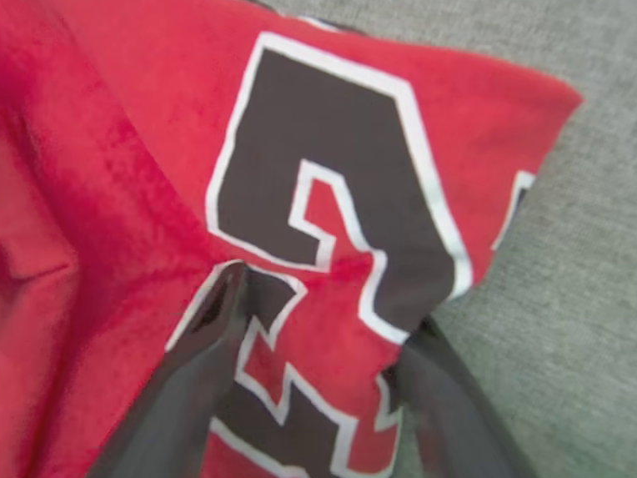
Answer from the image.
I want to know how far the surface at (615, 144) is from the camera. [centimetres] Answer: Around 7.8 centimetres
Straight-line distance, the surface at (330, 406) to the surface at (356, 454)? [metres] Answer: Around 0.012 metres
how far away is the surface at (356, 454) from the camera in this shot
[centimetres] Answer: Around 8.5 centimetres
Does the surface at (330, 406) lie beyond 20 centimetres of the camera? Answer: No
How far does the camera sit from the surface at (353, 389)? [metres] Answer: Around 0.082 metres
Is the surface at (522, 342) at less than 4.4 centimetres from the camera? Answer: No
